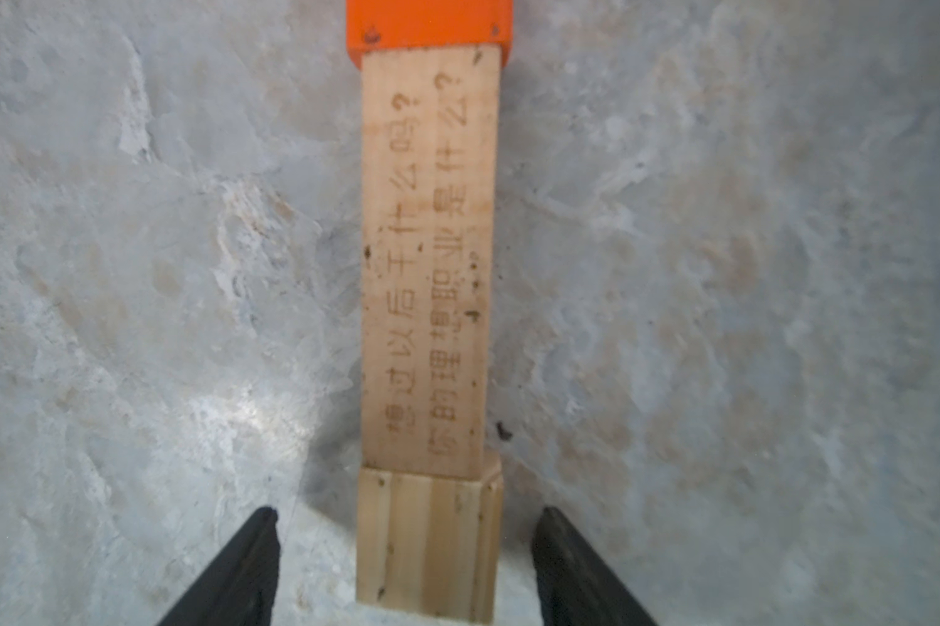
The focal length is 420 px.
<question>Say how far the tool tip is from the short tan block.</question>
<answer>Roughly 1.2 cm.</answer>
